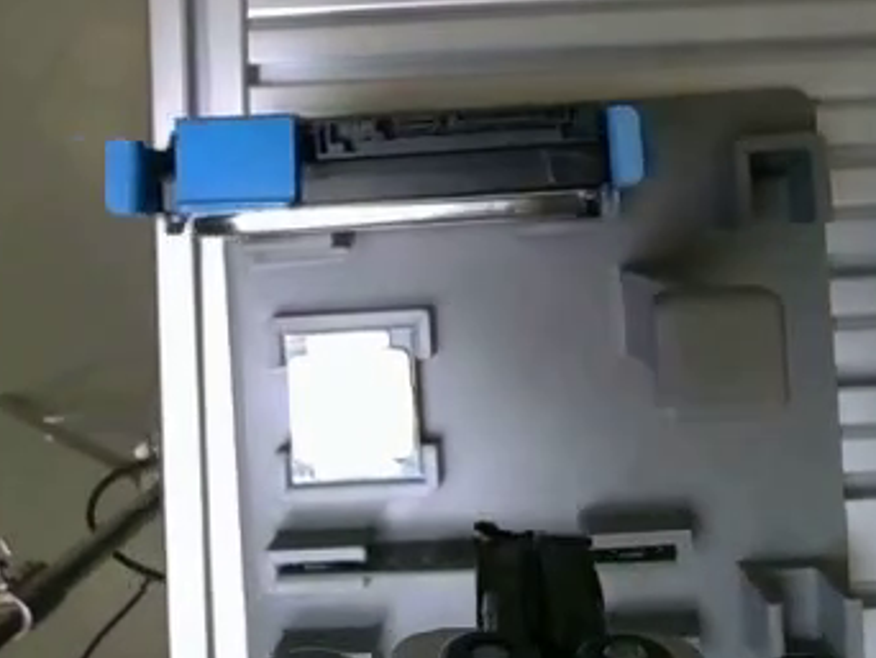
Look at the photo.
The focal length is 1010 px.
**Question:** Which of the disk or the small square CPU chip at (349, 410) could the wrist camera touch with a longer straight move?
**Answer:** The small square CPU chip

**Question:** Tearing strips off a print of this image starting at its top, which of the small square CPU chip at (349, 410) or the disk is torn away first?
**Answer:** The disk

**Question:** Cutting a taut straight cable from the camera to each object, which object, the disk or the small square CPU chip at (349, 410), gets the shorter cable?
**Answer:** The disk

